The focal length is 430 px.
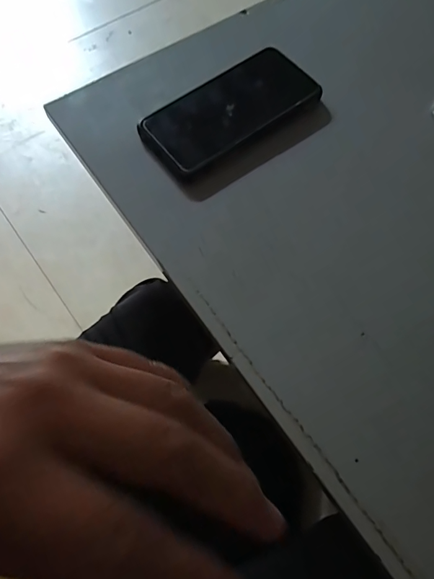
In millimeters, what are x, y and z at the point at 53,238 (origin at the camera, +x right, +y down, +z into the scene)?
(-402, -124, 1060)

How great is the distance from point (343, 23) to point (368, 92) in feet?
0.280

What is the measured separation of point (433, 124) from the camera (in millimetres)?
418

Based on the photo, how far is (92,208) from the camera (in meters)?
1.041

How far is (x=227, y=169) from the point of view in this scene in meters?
0.387

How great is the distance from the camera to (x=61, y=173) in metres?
1.029

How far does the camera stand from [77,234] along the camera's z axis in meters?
1.069

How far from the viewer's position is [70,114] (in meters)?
0.422

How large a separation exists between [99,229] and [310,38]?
756 mm

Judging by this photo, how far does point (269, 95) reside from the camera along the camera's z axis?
41.1cm

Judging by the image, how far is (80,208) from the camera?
3.405ft

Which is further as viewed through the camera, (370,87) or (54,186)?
(54,186)

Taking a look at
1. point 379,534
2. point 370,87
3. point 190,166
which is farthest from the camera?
point 370,87

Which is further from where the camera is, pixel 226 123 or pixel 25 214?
pixel 25 214

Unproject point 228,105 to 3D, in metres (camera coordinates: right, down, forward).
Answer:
(0.011, -0.176, 0.412)

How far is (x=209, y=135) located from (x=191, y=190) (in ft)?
0.188

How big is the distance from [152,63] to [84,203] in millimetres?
644

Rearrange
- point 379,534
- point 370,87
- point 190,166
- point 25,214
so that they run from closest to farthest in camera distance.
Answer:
point 379,534
point 190,166
point 370,87
point 25,214

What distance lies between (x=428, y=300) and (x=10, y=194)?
97.1 centimetres

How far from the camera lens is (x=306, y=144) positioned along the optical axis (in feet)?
1.334

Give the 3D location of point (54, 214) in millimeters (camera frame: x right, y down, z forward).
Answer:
(-391, -180, 1035)

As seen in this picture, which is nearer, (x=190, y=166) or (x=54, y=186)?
(x=190, y=166)
